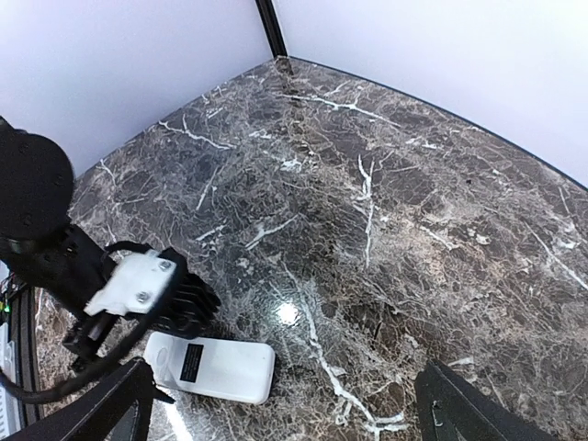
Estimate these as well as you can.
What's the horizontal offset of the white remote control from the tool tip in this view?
5.2 centimeters to the left.
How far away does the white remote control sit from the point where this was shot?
24.7 centimeters.
